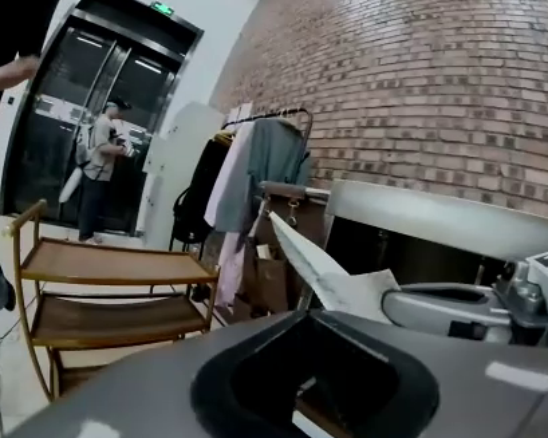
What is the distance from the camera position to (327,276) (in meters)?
0.177

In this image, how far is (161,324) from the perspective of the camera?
68.9cm

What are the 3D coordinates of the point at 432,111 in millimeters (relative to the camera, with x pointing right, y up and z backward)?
(695, 491, -675)

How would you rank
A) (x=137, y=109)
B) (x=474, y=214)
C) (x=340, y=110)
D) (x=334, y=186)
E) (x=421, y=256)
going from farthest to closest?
1. (x=137, y=109)
2. (x=340, y=110)
3. (x=421, y=256)
4. (x=334, y=186)
5. (x=474, y=214)

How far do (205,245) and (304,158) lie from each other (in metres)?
1.478

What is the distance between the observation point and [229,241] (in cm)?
100.4

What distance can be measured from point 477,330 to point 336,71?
4.918 feet

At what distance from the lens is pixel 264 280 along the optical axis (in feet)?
1.642

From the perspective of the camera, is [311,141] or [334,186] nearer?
[334,186]

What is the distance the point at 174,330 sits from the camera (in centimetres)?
67.9

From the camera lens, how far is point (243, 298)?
2.004ft

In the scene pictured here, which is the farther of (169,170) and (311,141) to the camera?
(169,170)

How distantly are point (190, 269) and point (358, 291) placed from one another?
75.9 centimetres

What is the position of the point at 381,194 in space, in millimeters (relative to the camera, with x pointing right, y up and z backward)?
(198, 45, -340)

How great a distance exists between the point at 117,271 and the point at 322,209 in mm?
652

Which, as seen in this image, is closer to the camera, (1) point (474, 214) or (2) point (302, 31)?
(1) point (474, 214)

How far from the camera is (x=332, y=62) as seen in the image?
3.778 feet

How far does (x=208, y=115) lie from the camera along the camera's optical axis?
2116mm

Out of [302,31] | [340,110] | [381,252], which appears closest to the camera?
[381,252]

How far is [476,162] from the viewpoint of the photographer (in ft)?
1.753

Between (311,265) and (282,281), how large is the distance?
28.9 cm

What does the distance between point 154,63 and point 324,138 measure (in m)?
2.988

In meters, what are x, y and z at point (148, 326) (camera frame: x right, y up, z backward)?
(-0.477, -0.393, -0.655)
